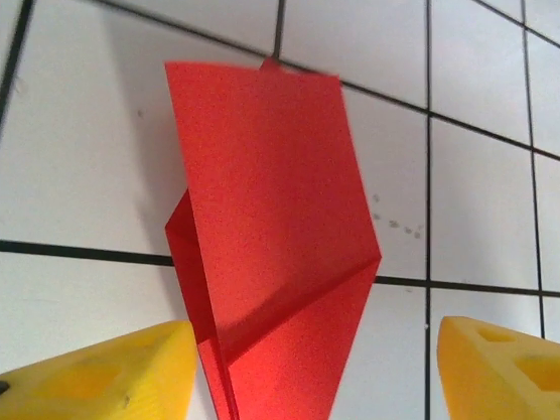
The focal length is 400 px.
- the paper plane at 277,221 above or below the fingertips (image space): above
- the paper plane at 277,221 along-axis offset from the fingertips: 75 millimeters
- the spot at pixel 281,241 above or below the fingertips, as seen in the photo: above
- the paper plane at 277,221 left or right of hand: left
